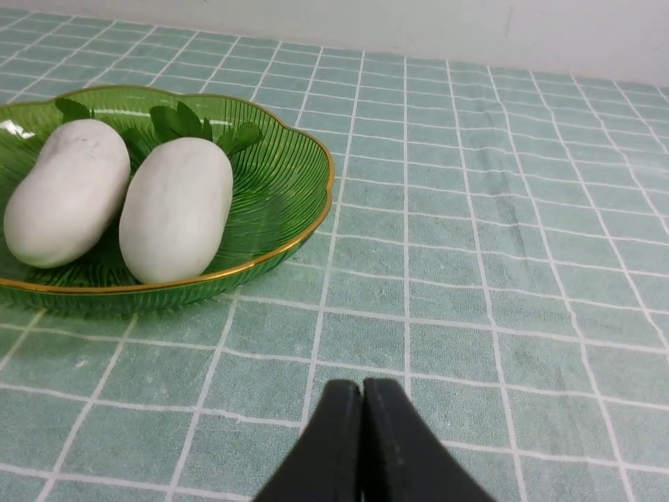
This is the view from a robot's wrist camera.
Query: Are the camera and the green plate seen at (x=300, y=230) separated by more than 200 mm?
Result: Yes
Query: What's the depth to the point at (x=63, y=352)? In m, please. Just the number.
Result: 0.309
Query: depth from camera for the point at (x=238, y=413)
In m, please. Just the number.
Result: 0.287
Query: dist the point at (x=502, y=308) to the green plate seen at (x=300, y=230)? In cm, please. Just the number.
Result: 12.7
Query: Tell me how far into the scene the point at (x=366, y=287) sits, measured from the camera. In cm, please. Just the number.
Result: 37.2
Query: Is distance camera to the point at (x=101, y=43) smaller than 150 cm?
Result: Yes
